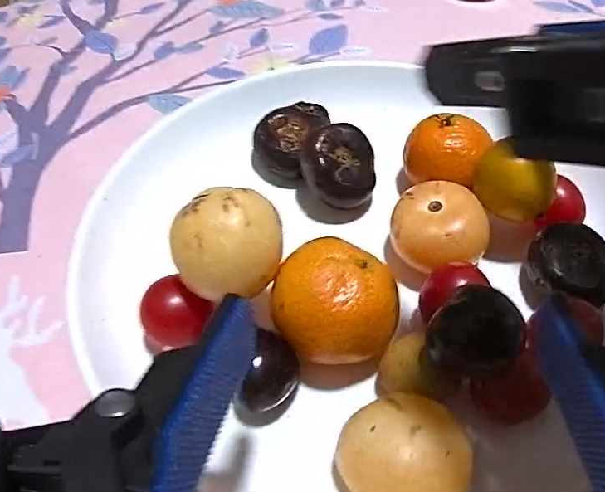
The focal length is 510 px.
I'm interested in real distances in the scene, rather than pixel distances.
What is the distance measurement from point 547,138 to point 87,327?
16.8 cm

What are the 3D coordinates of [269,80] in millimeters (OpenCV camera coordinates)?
(-21, -93, 279)

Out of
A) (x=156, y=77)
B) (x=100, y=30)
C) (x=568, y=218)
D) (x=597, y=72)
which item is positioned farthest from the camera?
(x=100, y=30)

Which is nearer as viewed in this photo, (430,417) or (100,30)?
(430,417)

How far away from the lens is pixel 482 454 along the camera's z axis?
165 millimetres

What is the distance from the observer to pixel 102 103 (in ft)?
1.09

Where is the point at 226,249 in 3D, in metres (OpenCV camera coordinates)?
(-0.025, 0.001, 0.167)

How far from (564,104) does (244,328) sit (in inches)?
3.22

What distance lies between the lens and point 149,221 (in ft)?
0.77

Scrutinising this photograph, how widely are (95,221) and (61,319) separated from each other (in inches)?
2.01

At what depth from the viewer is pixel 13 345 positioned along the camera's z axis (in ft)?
0.69

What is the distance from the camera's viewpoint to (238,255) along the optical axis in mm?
169

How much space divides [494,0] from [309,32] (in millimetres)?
200

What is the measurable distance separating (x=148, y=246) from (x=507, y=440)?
0.17 meters

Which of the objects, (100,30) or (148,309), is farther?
(100,30)

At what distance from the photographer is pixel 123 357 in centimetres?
18.5

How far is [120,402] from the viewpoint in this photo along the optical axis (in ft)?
0.27

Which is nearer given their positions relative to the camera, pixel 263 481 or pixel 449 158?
pixel 263 481

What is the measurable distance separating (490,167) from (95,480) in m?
0.19

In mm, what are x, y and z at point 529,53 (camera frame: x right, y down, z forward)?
(37, -31, 74)

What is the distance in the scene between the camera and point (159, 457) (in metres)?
0.07

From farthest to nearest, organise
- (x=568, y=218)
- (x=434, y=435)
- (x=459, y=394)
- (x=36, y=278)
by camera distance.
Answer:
(x=36, y=278) > (x=568, y=218) > (x=459, y=394) > (x=434, y=435)

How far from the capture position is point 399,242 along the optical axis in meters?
0.21
